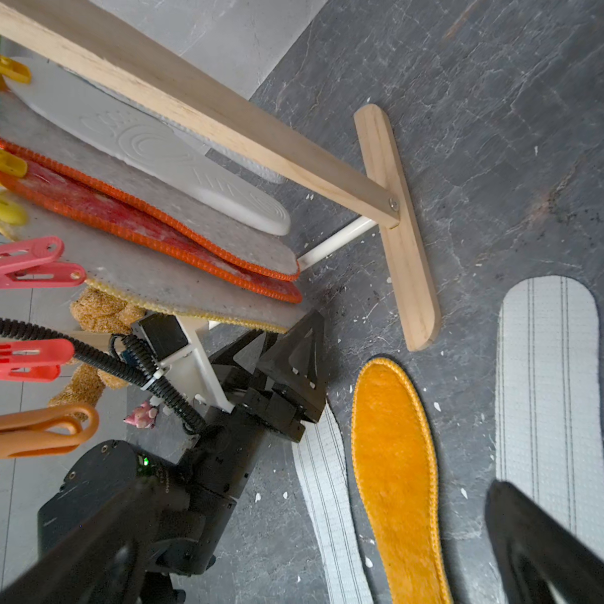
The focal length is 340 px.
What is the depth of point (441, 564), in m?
0.239
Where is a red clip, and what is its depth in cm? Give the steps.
Location: (20, 265)
Endpoints: (8, 243), (10, 288)
Apparent span = sqrt((10 - 8)^2 + (288 - 243)^2) = 45 px
True span ≈ 2.2 cm
Distance = focal length * true span / apparent span = 340 * 2.2 / 45 = 16.6 cm
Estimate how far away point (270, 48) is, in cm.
45.7
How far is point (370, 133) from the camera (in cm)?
32.1
